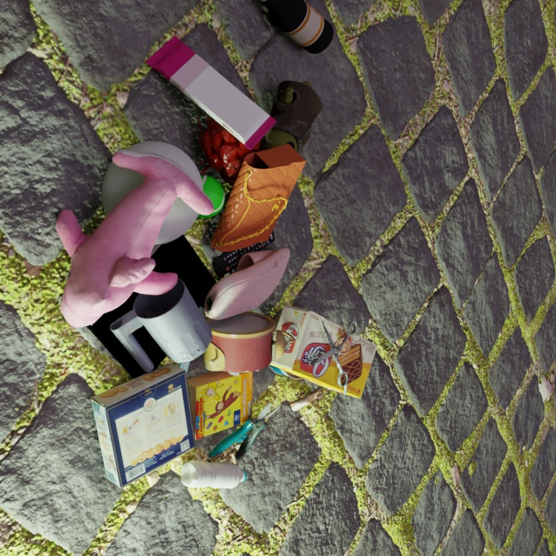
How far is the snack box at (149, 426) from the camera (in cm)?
107.4
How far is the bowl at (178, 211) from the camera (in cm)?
100.4
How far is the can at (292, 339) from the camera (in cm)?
130.5
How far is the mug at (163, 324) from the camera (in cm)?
104.6
